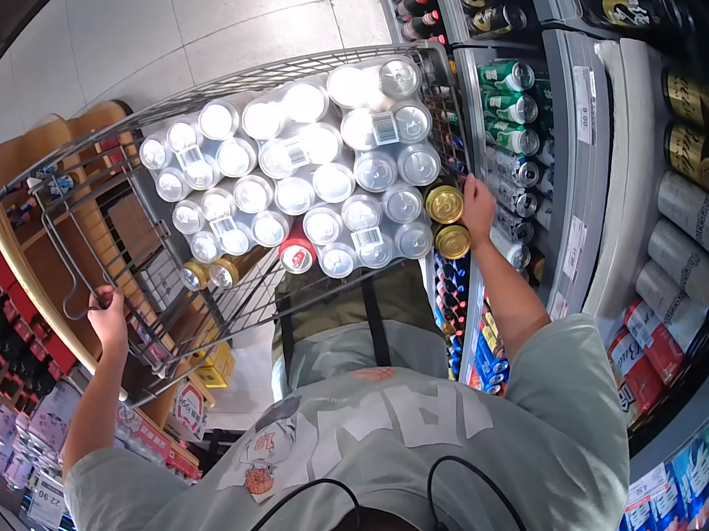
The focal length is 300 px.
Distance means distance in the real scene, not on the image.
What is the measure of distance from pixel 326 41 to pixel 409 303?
98.2 cm

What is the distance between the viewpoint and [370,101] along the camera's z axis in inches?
14.21

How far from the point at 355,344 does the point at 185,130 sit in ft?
1.589

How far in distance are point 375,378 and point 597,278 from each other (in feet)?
1.410

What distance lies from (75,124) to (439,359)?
1540 millimetres

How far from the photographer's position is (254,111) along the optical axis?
0.369m

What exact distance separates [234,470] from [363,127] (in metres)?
0.435

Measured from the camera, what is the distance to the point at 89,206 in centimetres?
71.6

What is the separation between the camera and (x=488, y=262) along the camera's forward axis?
46.5 cm

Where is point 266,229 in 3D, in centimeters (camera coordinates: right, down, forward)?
(-14.4, -6.0, 48.1)

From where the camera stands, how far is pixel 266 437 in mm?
261

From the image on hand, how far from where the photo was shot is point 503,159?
1.860ft

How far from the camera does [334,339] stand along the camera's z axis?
603mm

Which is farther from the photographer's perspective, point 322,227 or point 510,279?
point 322,227

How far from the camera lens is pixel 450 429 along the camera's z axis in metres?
0.214

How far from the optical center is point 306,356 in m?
0.590

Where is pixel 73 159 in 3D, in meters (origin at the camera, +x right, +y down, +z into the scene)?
(-0.898, -0.364, 0.609)

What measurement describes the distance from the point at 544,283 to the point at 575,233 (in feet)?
0.394

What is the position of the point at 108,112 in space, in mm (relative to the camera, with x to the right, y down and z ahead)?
(-962, -637, 785)
